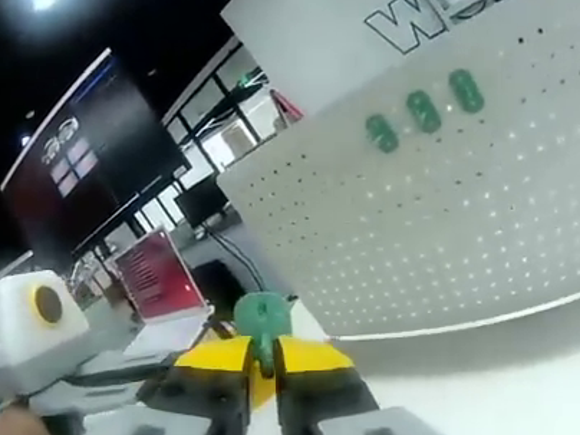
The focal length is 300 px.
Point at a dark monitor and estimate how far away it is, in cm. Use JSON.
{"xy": [204, 200], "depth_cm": 293.3}
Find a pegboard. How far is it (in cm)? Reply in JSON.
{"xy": [348, 226], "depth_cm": 38.3}
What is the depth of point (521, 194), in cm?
23.3
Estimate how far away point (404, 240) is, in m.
0.344
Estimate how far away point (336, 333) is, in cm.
51.0
